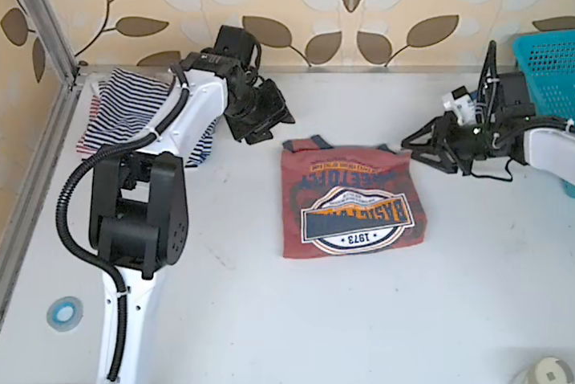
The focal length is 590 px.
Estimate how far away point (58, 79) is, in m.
1.255
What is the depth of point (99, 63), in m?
1.264
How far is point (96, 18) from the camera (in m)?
1.169
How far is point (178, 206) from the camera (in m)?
0.642
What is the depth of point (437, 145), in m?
0.938
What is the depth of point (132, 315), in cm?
64.0
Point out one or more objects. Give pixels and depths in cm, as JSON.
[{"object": "blue tape roll", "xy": [66, 312], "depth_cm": 90.3}]
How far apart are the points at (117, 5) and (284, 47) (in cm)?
33.8
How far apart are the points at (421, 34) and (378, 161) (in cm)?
32.0
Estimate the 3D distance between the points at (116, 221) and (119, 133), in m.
0.445
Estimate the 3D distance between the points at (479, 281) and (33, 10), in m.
0.932
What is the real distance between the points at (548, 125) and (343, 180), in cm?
36.4
